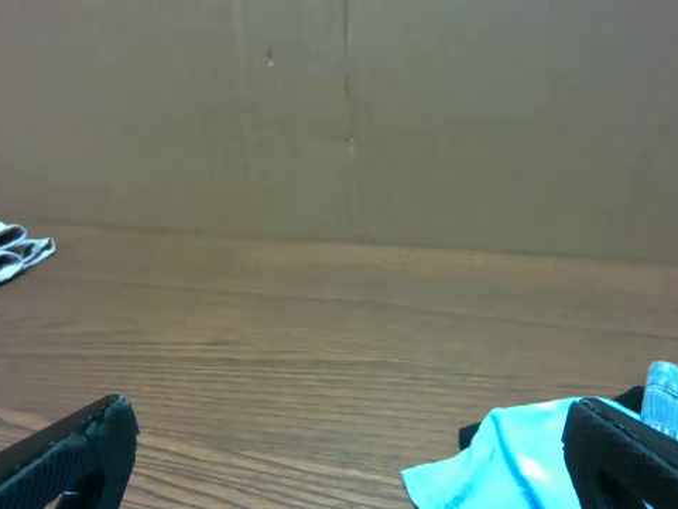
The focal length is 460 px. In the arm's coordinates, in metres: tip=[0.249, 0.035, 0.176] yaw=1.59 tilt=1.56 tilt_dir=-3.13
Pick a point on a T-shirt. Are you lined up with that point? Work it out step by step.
T-shirt: pixel (524, 451)
Spot straight below the gripper: below the picture
Error right in the picture ≈ 0.107 m
Error up in the picture ≈ 0.134 m
Picture right, in the arm's axes = (cos(yaw), sin(yaw)) = (cos(1.59), sin(1.59)) = (-0.019, 1.000)
Picture up, in the arm's axes = (-sin(yaw), cos(yaw)) = (-1.000, -0.019)
Move = error right * picture right + error up * picture up = 0.107 * (-0.019, 1.000) + 0.134 * (-1.000, -0.019) = (-0.136, 0.104) m
New position = tip + move = (0.249, 0.035) + (-0.136, 0.104) = (0.113, 0.139) m
Length of the move = sqrt((-0.136)^2 + 0.104^2) = 0.171 m
Lined up (within 0.02 m)? 0.171 >= 0.02, so no
